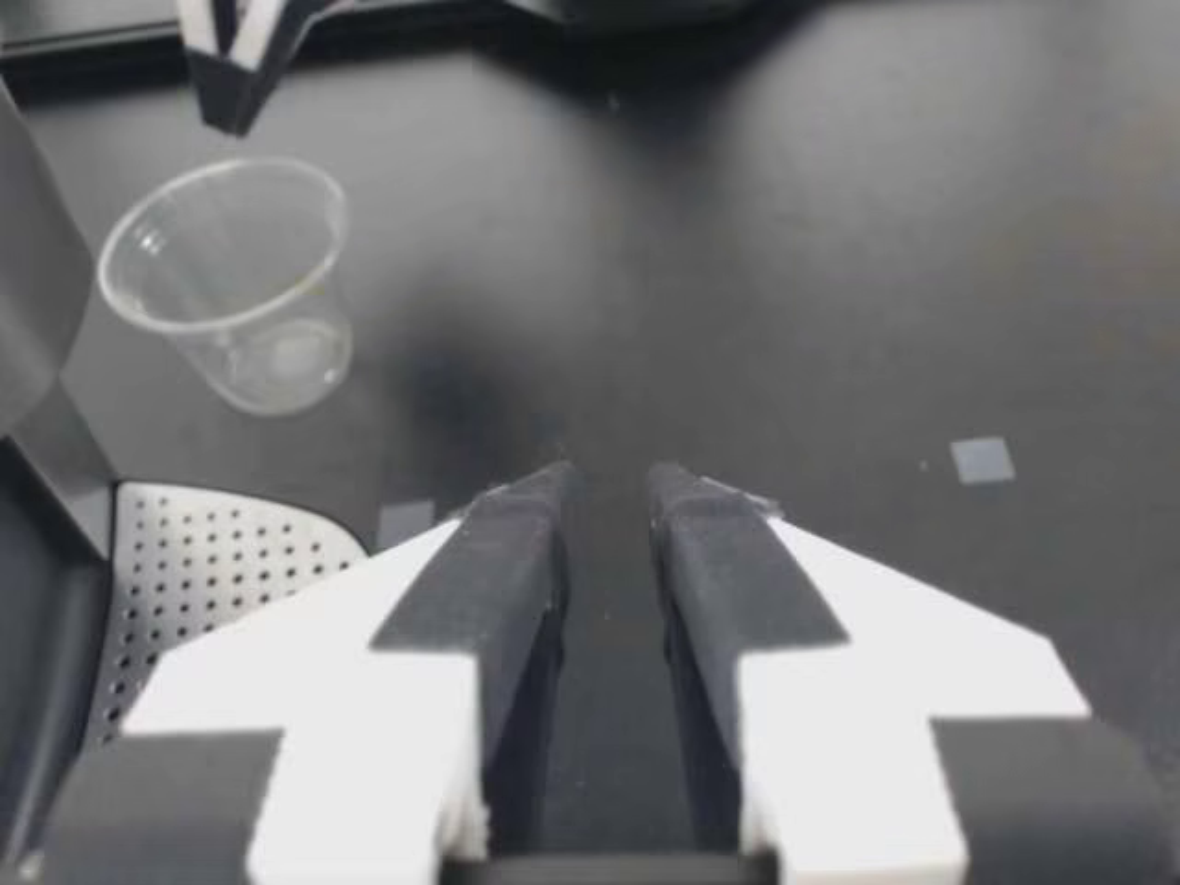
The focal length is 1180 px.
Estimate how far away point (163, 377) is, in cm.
49.1
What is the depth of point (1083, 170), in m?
0.511
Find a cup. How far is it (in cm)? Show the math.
Location: (218, 262)
Endpoints: (219, 164), (228, 402)
Size in pixels = √((228 - 219)² + (402 - 164)²) = 238 px
Actual size ≈ 9.4 cm
Distance from the camera = focal length × actual size / size in pixels = 1180 × 9.4 / 238 = 46.6 cm
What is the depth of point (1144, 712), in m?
0.365
